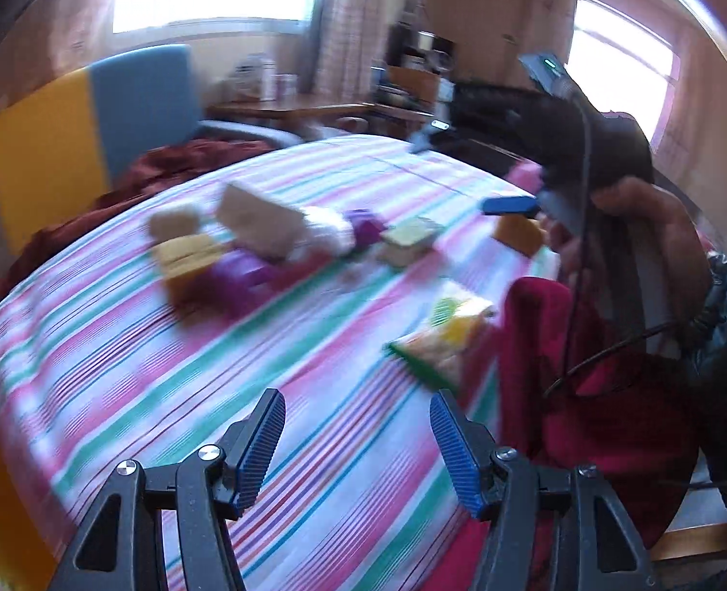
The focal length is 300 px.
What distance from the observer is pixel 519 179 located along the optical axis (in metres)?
0.868

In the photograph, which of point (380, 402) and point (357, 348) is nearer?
point (380, 402)

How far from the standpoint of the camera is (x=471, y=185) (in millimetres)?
549

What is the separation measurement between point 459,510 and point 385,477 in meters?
0.052

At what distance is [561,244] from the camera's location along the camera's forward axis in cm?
15.8

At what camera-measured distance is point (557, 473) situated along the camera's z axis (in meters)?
0.061

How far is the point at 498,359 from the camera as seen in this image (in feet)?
0.738

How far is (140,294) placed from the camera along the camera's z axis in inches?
9.02

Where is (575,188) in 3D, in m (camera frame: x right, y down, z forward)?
(0.124, -0.065, 0.134)

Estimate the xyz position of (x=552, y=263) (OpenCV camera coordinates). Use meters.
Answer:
(0.273, -0.050, 0.367)

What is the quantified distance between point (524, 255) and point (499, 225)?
5.5cm

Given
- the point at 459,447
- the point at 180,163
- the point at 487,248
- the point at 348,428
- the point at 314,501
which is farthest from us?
the point at 180,163

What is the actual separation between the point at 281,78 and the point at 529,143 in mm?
1458

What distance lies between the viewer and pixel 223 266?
22.2 centimetres

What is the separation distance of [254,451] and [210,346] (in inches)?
5.97

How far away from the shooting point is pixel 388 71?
68.52 inches

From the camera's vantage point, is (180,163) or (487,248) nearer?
(487,248)

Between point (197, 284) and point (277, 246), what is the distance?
0.083 m

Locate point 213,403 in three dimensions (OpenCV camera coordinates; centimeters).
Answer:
(-9.9, 7.0, 16.9)

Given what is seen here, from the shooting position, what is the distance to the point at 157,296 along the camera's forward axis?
9.10 inches

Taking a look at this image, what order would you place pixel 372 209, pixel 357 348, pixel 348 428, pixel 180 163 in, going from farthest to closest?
1. pixel 180 163
2. pixel 372 209
3. pixel 357 348
4. pixel 348 428

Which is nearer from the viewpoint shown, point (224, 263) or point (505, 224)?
point (224, 263)

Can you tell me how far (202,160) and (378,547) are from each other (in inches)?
30.23
